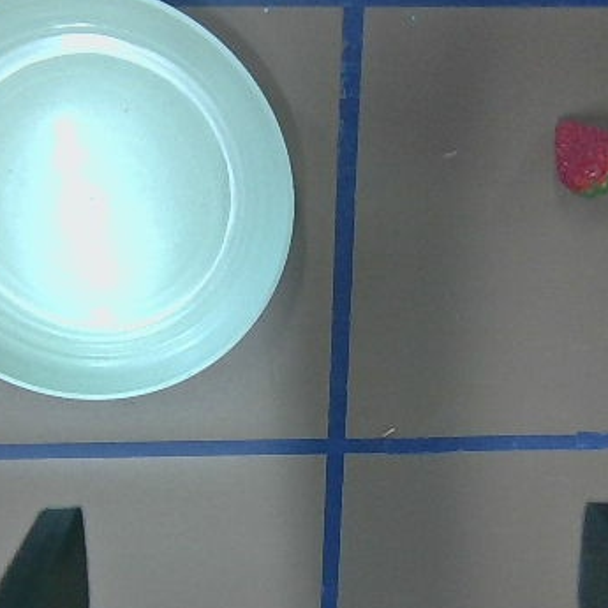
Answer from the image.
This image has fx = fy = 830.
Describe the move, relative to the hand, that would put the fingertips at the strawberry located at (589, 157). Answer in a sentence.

In the end effector's own frame, reaching the strawberry located at (589, 157) takes a move of 5 inches right, 3 inches up and 10 inches forward.

